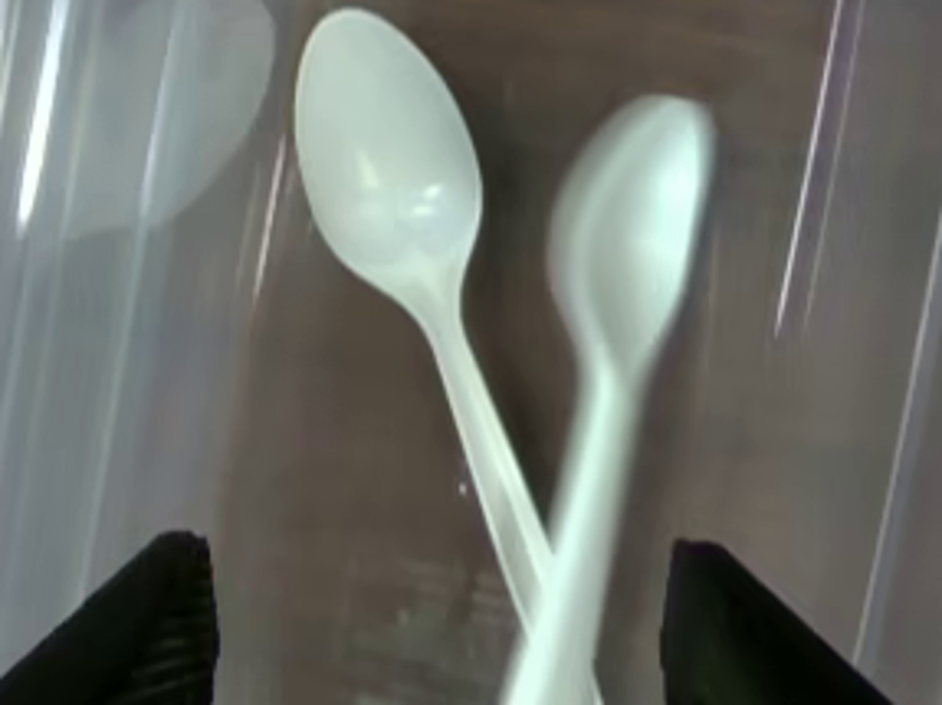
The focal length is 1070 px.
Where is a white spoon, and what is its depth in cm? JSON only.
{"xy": [392, 178], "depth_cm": 22.8}
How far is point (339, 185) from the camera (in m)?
0.231
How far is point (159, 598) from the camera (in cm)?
7.7
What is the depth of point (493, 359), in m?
0.234
